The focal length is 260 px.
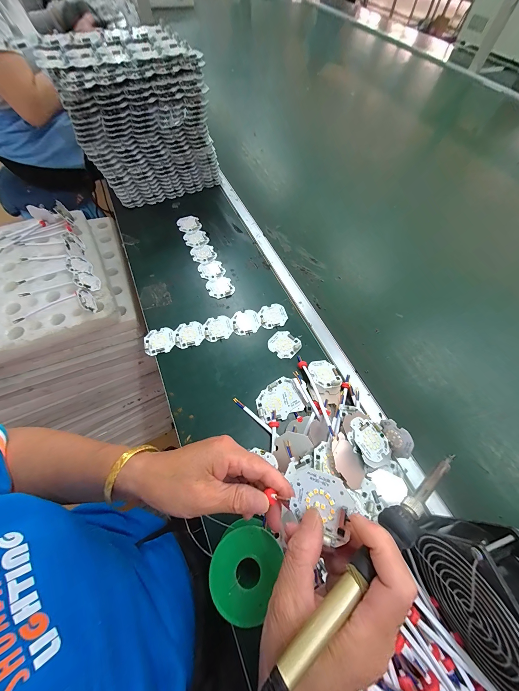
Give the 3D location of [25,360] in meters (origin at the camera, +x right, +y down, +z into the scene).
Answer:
(-0.460, 0.029, 0.502)

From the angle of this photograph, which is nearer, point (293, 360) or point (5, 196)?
point (293, 360)

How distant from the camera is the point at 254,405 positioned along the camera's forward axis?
14.42 inches

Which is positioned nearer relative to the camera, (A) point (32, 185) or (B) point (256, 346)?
(B) point (256, 346)

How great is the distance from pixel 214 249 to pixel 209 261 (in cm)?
3.4

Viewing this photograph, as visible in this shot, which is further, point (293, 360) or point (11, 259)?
point (11, 259)

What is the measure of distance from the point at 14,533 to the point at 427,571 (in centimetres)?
38.5

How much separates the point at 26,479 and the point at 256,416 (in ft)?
0.81

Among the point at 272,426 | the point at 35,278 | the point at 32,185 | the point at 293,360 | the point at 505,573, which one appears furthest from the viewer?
the point at 32,185

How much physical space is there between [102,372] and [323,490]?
633mm

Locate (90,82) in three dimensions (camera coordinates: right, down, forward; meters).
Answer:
(-0.258, -0.404, 0.392)

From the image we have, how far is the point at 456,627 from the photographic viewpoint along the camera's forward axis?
0.803 ft

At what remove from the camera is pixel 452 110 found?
135.2cm

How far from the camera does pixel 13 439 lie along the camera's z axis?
26.8 cm

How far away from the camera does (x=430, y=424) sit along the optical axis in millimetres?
1856

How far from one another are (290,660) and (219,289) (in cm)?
43.5

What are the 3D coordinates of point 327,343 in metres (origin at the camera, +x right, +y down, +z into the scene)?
(0.112, -0.004, 0.422)

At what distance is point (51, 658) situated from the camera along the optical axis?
16.2 centimetres

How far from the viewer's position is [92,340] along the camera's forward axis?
0.54 meters

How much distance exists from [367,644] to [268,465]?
0.11m

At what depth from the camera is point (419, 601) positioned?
0.25m

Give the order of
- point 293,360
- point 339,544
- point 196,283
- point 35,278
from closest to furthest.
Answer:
point 339,544 → point 293,360 → point 196,283 → point 35,278

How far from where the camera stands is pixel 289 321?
44.0 cm
